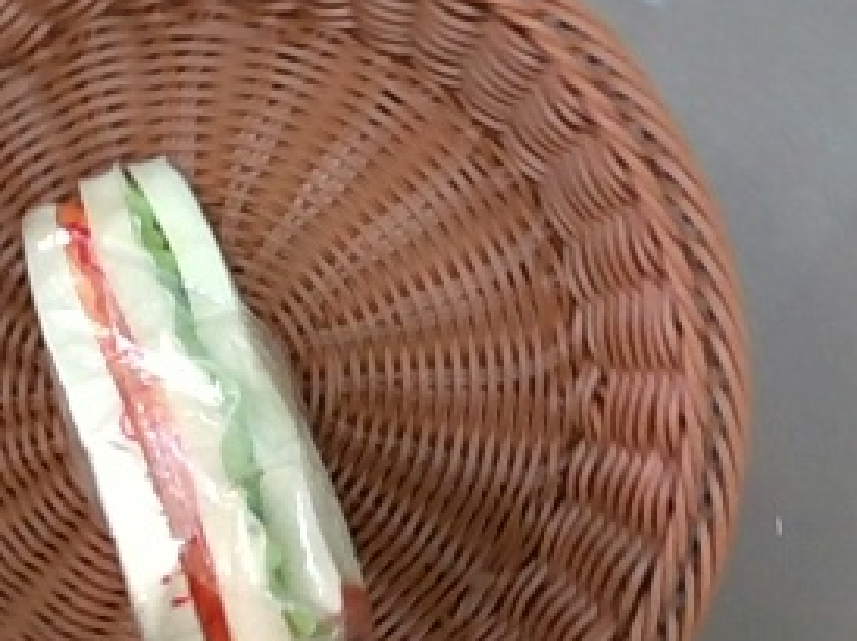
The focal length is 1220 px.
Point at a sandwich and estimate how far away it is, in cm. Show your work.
Location: (217, 498)
Edge pixels: (93, 479), (292, 404)
Span in pixels = sqrt((292 - 93)^2 + (479 - 404)^2) = 213 px
Physical span ≈ 5.1 cm
Distance from the camera = focal length * physical span / span in pixels = 1220 * 5.1 / 213 = 29.2 cm
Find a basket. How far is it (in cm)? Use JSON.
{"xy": [461, 207], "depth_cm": 35.0}
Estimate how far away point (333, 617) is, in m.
0.270
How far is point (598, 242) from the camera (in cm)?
33.1
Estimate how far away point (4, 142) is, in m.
0.355
